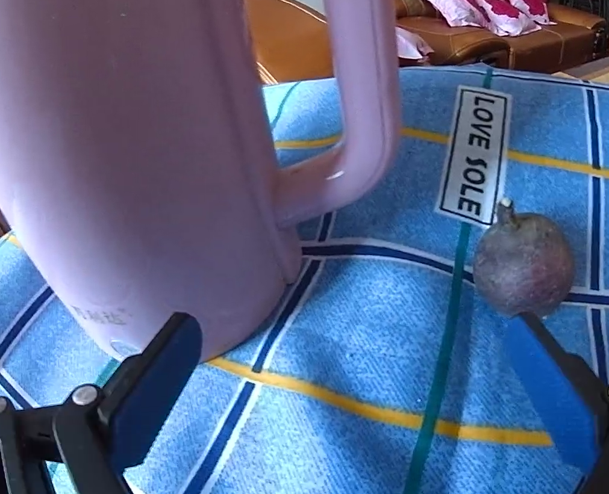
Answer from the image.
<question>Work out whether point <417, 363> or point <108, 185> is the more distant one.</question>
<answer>Point <417, 363>.</answer>
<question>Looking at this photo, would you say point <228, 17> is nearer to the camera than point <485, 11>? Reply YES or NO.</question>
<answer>YES.</answer>
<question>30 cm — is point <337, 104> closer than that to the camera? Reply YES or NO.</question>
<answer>YES.</answer>
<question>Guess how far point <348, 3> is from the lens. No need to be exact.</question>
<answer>10 cm.</answer>
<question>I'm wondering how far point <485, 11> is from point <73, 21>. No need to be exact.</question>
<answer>236 cm.</answer>
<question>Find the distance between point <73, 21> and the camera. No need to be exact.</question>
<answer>7 cm.</answer>
